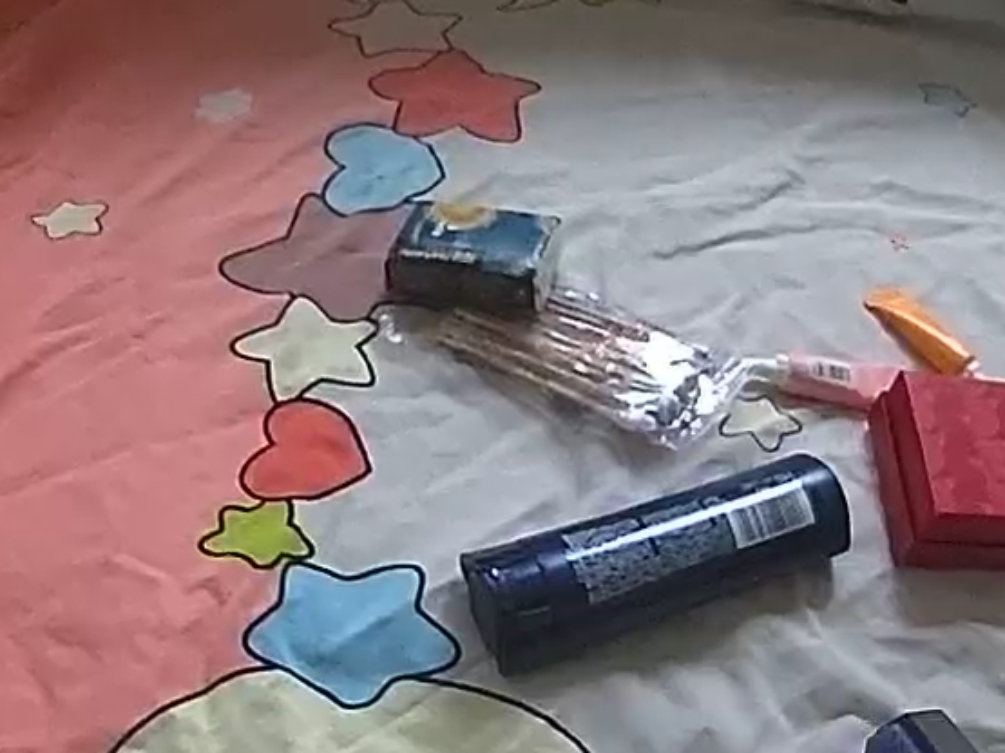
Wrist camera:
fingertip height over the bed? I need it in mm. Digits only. 221
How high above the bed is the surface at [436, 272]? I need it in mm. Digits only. 19
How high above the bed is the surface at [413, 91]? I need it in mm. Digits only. 0
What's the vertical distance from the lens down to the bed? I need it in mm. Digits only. 346
